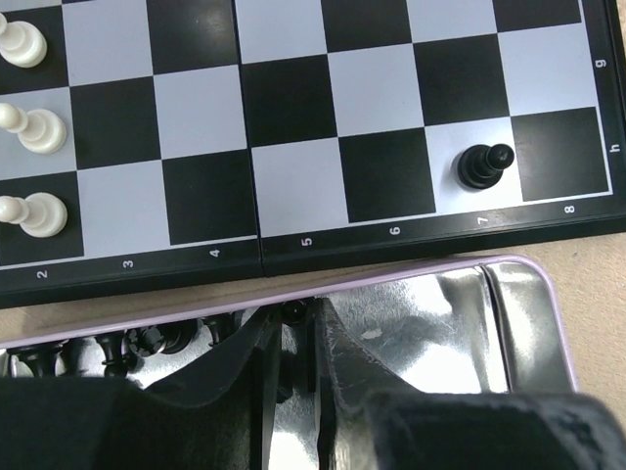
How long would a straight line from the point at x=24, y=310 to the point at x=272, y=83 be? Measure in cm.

13.1

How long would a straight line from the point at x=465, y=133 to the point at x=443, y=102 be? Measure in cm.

1.4

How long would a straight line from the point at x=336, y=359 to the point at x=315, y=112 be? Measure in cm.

9.4

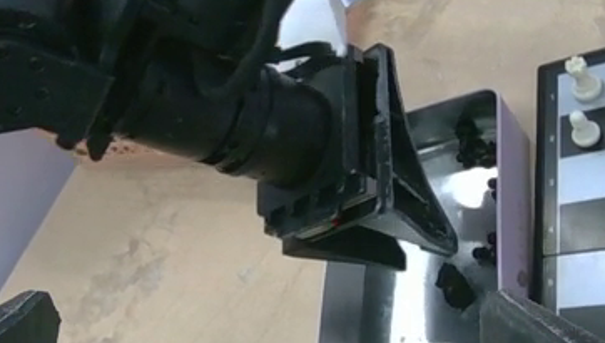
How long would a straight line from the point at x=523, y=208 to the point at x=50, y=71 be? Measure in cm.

28.0

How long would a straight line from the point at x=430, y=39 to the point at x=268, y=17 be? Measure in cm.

31.2

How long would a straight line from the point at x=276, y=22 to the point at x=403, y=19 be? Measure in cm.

33.7

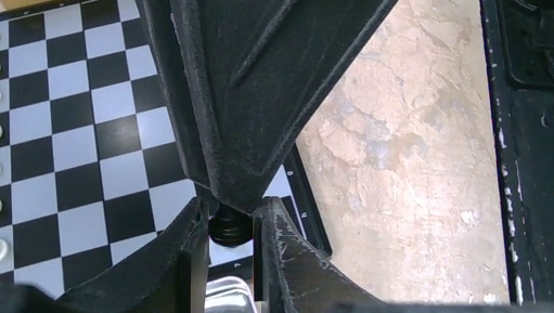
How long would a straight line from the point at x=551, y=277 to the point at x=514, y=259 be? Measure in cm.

2.4

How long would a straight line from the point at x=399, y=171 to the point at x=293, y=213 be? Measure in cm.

8.9

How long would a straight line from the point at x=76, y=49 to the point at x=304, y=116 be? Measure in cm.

31.3

